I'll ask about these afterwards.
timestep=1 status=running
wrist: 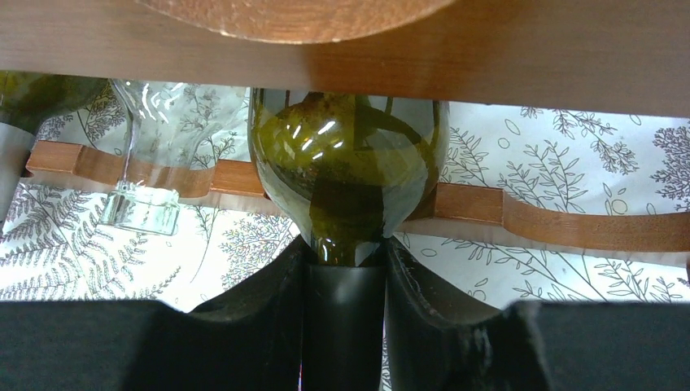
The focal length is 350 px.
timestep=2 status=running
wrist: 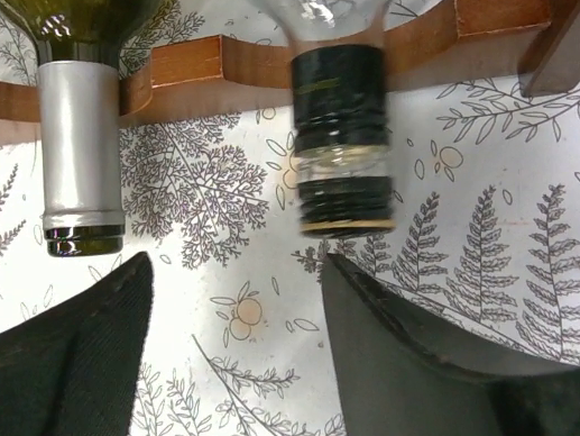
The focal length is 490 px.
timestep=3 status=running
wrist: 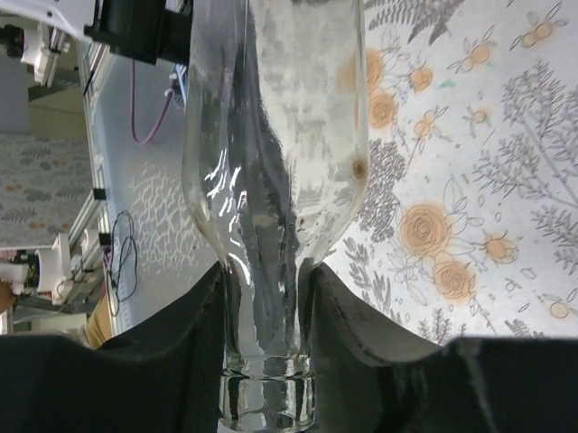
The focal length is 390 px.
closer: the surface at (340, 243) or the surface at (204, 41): The surface at (204, 41)
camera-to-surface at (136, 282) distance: 703 millimetres
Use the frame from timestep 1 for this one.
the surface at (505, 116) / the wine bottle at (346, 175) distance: 131 millimetres
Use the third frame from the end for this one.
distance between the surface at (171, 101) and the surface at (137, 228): 65 millimetres
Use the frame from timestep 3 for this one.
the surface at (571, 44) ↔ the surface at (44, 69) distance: 1422 millimetres
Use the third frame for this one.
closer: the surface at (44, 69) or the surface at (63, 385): The surface at (63, 385)
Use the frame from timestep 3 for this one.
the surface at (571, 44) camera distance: 235 millimetres
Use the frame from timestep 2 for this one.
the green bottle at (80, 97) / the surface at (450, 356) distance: 146 millimetres
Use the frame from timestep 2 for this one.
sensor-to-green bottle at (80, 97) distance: 163 millimetres
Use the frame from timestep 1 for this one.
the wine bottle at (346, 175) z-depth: 104 millimetres
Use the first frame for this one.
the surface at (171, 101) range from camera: 175 millimetres
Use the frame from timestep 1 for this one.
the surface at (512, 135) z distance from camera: 189 millimetres
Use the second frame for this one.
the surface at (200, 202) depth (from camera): 194 millimetres
